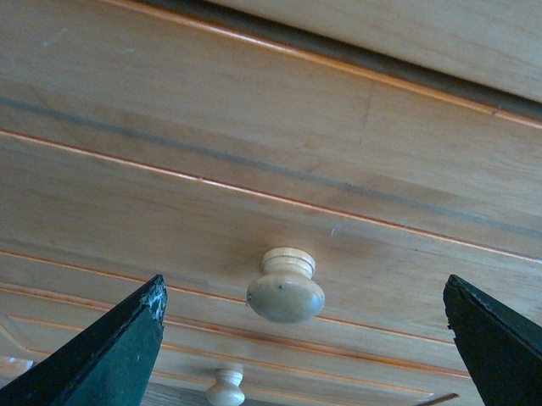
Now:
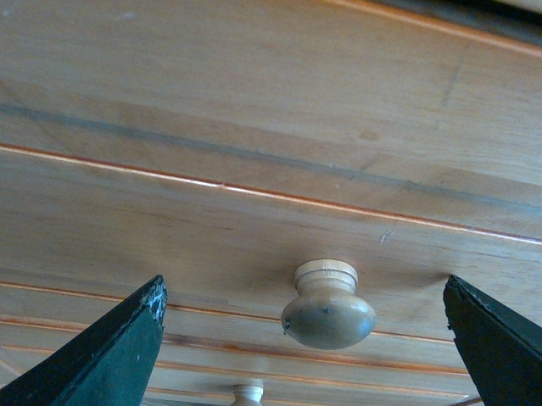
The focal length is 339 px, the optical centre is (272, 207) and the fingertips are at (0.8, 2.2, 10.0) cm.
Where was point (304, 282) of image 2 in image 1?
[269, 266]
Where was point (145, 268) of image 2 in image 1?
[138, 247]
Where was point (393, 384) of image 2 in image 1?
[362, 376]
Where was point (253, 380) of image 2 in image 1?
[233, 365]
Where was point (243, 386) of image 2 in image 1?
[224, 371]
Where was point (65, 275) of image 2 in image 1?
[70, 249]
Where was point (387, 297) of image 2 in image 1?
[343, 286]
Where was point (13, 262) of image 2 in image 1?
[26, 235]
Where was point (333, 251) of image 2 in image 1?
[293, 240]
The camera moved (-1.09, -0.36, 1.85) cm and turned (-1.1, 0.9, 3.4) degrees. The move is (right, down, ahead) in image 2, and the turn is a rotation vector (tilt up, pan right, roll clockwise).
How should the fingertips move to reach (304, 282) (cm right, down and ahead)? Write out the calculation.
Match in image 1: (269, 266)
Lens distortion: small
Corrected for the turn = (269, 266) rotated by (1.1, -0.9, -3.4) degrees = (267, 260)
Parallax in x = 267 - 304 = -37 px
Pixels from centre = 267 - 272 = -5 px
Depth = (focal length * move right - pixels from centre * move ahead) / parallax = (339 * (-1.09) - (-5) * 1.85) / (-37) = (-369.51 - (-9.25)) / (-37) = -360.26 / (-37) = 9.7 cm
Right of the camera = (x - centre x) * depth / focal length = (304 - 272) * 9.7 / 339 = 0.9 cm
Down from the camera = (y - centre y) * depth / focal length = (282 - 207) * 9.7 / 339 = 2.1 cm
Offset = (right, down, depth) - fingertips = (0.9, 2.1, 9.7) - (0.8, 2.2, 10.0) = (0.1, -0.1, -0.3) cm
Would the fingertips close on that exact spot? yes
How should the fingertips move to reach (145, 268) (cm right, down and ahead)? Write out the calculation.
Match in image 1: (138, 247)
Lens distortion: small
Corrected for the turn = (138, 247) rotated by (1.1, -0.9, -3.4) degrees = (135, 249)
Parallax in y = 249 - 268 = -19 px
Pixels from centre = 249 - 207 = 42 px
Depth = (focal length * move down - pixels from centre * move ahead) / parallax = (339 * (-0.36) - 42 * 1.85) / (-19) = (-122.04 - 77.7) / (-19) = -199.74 / (-19) = 10.5 cm
Right of the camera = (x - centre x) * depth / focal length = (145 - 272) * 10.5 / 339 = -3.9 cm
Down from the camera = (y - centre y) * depth / focal length = (268 - 207) * 10.5 / 339 = 1.9 cm
Offset = (right, down, depth) - fingertips = (-3.9, 1.9, 10.5) - (0.8, 2.2, 10.0) = (-4.7, -0.3, 0.5) cm
Would the fingertips close on that exact spot? maybe
